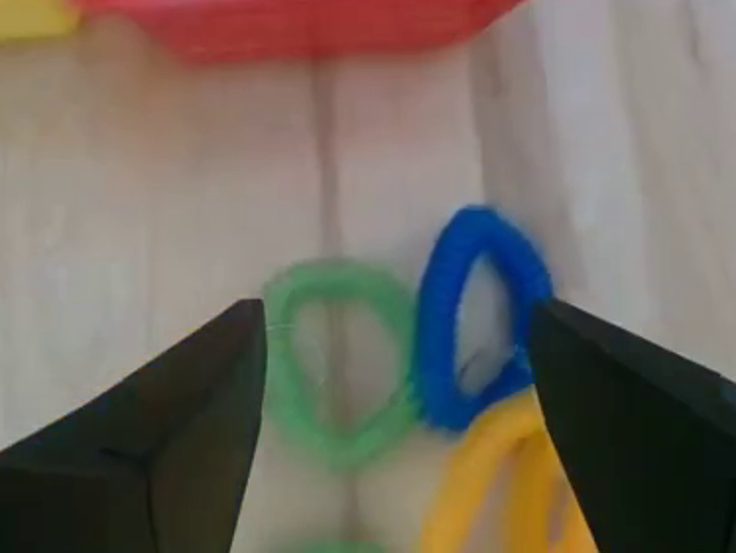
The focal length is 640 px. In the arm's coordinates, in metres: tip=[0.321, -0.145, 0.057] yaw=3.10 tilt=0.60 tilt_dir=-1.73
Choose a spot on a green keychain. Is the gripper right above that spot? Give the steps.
Green keychain: pixel (337, 365)
Spot straight below the gripper: (349, 339)
Gap right in the image ≈ -0.004 m
Gap up in the image ≈ -0.007 m
Image right, in the arm's axes = (cos(yaw), sin(yaw)) = (cos(3.10), sin(3.10)) = (-0.999, 0.042)
Image up, in the arm's axes = (-sin(yaw), cos(yaw)) = (-0.042, -0.999)
Move = gap right * image right + gap up * image up = -0.004 * (-0.999, 0.042) + (-0.007) * (-0.042, -0.999) = (0.004, 0.007) m
New position = tip + move = (0.321, -0.145) + (0.004, 0.007) = (0.325, -0.138) m
Length of the move = sqrt(0.004^2 + 0.007^2) = 0.008 m
Lined up (within 0.02 m)? 0.008 < 0.02, so yes
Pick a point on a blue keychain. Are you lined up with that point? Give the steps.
Blue keychain: pixel (471, 311)
Spot straight below the gripper: (349, 339)
Gap right in the image ≈ 0.035 m
Gap up in the image ≈ 0.007 m
Image right, in the arm's axes = (cos(yaw), sin(yaw)) = (cos(3.10), sin(3.10)) = (-0.999, 0.042)
Image up, in the arm's axes = (-sin(yaw), cos(yaw)) = (-0.042, -0.999)
Move = gap right * image right + gap up * image up = 0.035 * (-0.999, 0.042) + 0.007 * (-0.042, -0.999) = (-0.035, -0.006) m
New position = tip + move = (0.321, -0.145) + (-0.035, -0.006) = (0.286, -0.151) m
Length of the move = sqrt((-0.035)^2 + (-0.006)^2) = 0.036 m
Lined up (within 0.02 m)? 0.036 >= 0.02, so no
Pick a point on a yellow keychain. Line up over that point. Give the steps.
Yellow keychain: pixel (520, 491)
Spot straight below the gripper: (349, 339)
Gap right in the image ≈ 0.042 m
Gap up in the image ≈ -0.039 m
Image right, in the arm's axes = (cos(yaw), sin(yaw)) = (cos(3.10), sin(3.10)) = (-0.999, 0.042)
Image up, in the arm's axes = (-sin(yaw), cos(yaw)) = (-0.042, -0.999)
Move = gap right * image right + gap up * image up = 0.042 * (-0.999, 0.042) + (-0.039) * (-0.042, -0.999) = (-0.040, 0.041) m
New position = tip + move = (0.321, -0.145) + (-0.040, 0.041) = (0.281, -0.104) m
Length of the move = sqrt((-0.040)^2 + 0.041^2) = 0.057 m
Lined up before moving (within 0.02 m)? 0.057 >= 0.02, so no
